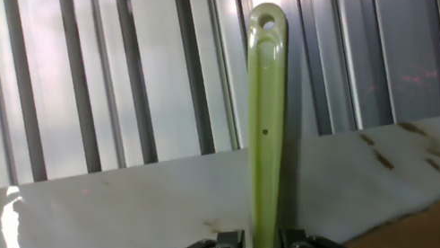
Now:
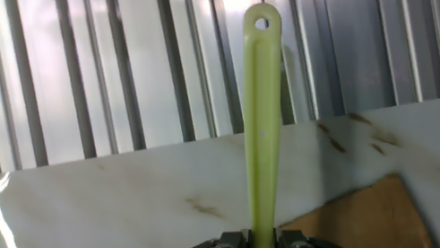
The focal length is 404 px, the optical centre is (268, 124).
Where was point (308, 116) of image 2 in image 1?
[349, 125]
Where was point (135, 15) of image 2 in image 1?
[148, 7]
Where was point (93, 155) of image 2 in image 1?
[98, 170]
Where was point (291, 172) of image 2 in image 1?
[329, 192]
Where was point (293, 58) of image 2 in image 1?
[332, 57]
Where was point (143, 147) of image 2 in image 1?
[155, 160]
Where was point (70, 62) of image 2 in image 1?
[73, 61]
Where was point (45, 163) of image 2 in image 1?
[43, 178]
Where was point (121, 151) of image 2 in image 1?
[129, 165]
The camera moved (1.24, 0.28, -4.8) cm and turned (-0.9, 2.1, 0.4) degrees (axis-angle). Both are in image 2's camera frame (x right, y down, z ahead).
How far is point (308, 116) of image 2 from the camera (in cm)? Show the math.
In image 1: (349, 125)
Lens distortion: small
With the camera's turn undone = (349, 125) rotated by (0.9, -2.1, -0.4) degrees = (334, 118)
Shift in x = 334 - 308 = 26 px
Pixels from centre = 334 - 268 = 66 px
Depth = (focal length × move right - pixels from centre × move ahead) / shift = (404 × 1.24 - 66 × (-4.8)) / 26 = (500.96 - (-316.8)) / 26 = 817.76 / 26 = 31.5 cm
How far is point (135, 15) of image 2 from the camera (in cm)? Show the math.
In image 1: (148, 7)
Lens distortion: small
With the camera's turn undone = (148, 7) rotated by (0.9, -2.1, -0.4) degrees = (130, 0)
Shift in y = 0 - 15 = -15 px
Pixels from centre = 0 - 124 = -124 px
Depth = (focal length × move down - pixels from centre × move ahead) / shift = (404 × 0.28 - (-124) × (-4.8)) / (-15) = (113.12 - 595.2) / (-15) = -482.08 / (-15) = 32.1 cm
